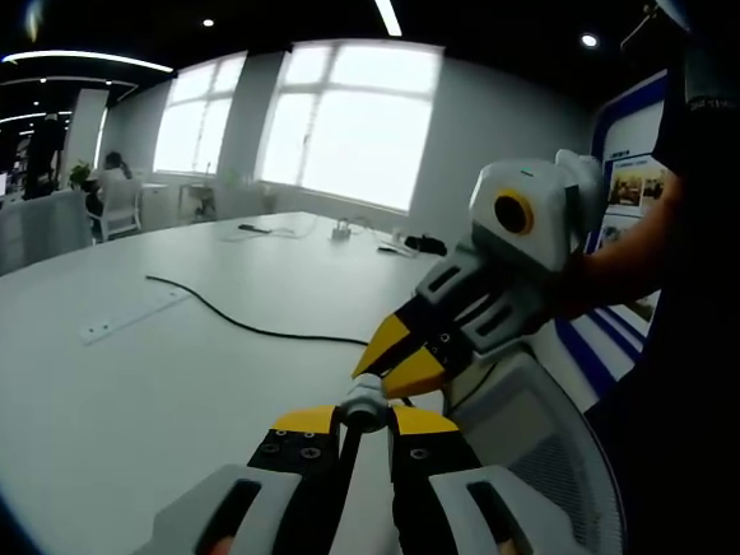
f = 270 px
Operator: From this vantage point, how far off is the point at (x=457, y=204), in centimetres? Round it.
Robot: Looks like 224 cm.
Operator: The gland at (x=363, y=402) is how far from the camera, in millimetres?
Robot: I'd estimate 104 mm.
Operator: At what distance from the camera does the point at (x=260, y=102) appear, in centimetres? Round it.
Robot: Depth: 257 cm.
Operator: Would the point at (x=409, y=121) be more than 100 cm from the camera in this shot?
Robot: yes
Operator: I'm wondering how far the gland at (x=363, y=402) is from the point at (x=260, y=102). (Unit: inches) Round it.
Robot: Best guess: 140 in.
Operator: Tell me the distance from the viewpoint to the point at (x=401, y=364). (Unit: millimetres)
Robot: Depth: 155 mm.
